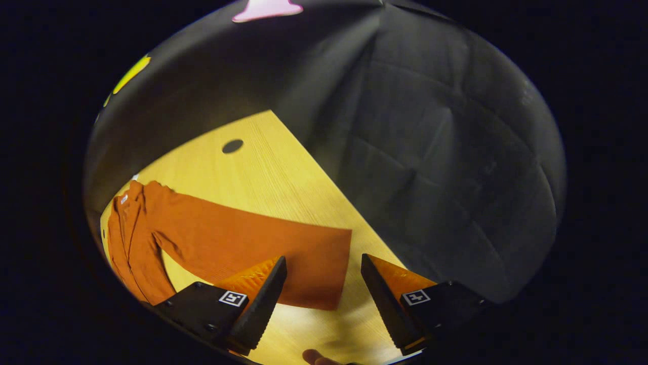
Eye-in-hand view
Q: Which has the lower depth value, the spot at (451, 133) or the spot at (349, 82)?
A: the spot at (451, 133)
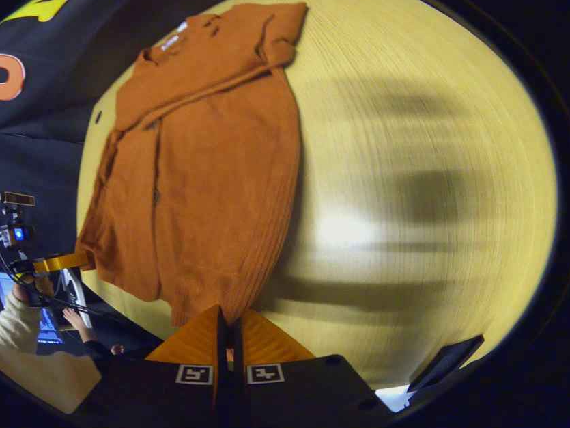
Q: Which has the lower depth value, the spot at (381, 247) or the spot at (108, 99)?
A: the spot at (381, 247)
